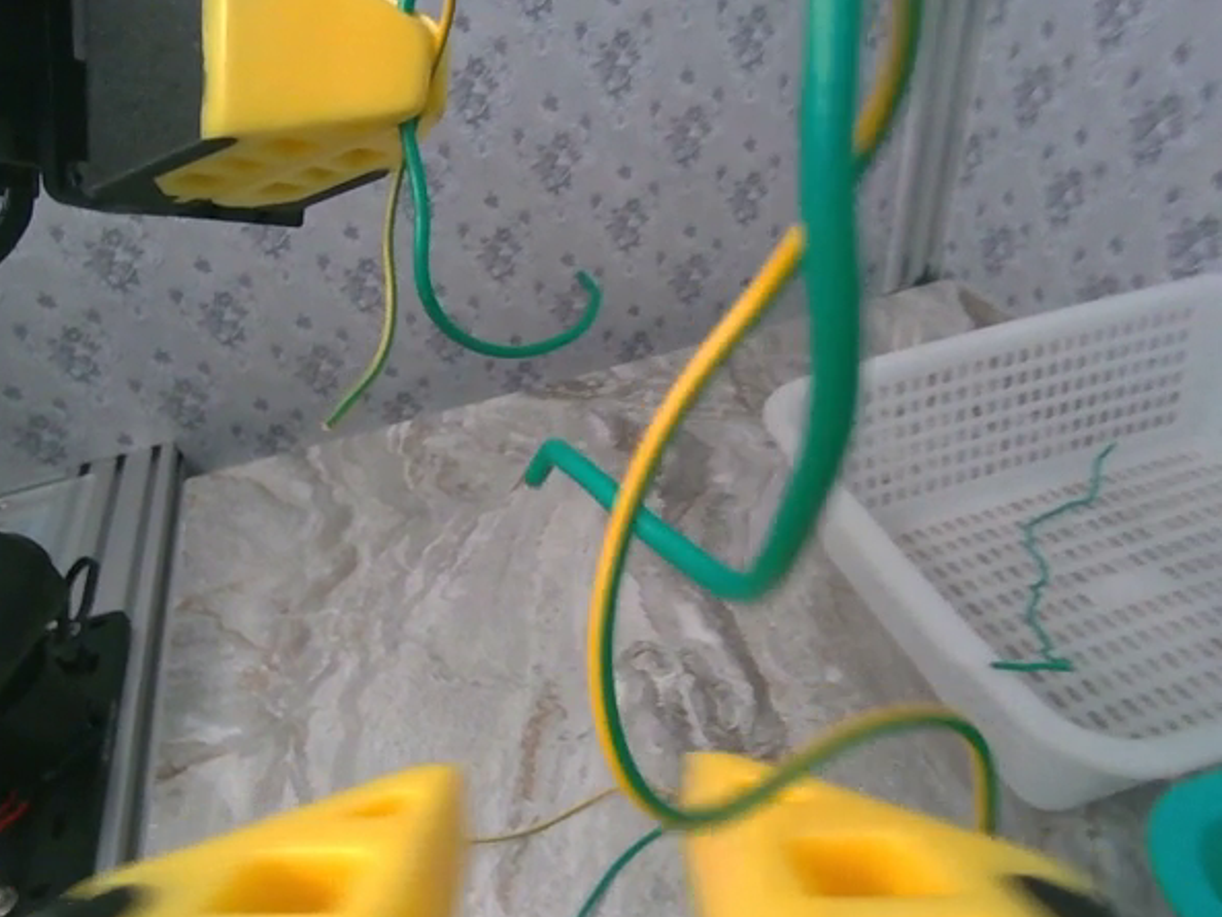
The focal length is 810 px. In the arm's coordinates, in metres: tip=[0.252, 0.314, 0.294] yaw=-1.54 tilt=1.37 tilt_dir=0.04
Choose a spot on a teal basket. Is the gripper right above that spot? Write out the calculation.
Teal basket: at (1187, 814)
Going straight down, the gripper lands: below the image
Offset right in the image ~ 0.180 m
Offset up in the image ~ 0.084 m
Image right, in the arm's axes = (cos(yaw), sin(yaw)) = (cos(-1.54), sin(-1.54)) = (0.031, -1.000)
Image up, in the arm's axes = (-sin(yaw), cos(yaw)) = (1.000, 0.031)
Move = offset right * image right + offset up * image up = 0.180 * (0.031, -1.000) + 0.084 * (1.000, 0.031) = (0.090, -0.177) m
Goal = tip + move = (0.252, 0.314) + (0.090, -0.177) = (0.342, 0.137) m
Length of the move = sqrt(0.090**2 + (-0.177)**2) = 0.199 m
Lined up (within 0.02 m)? 0.199 >= 0.02, so no
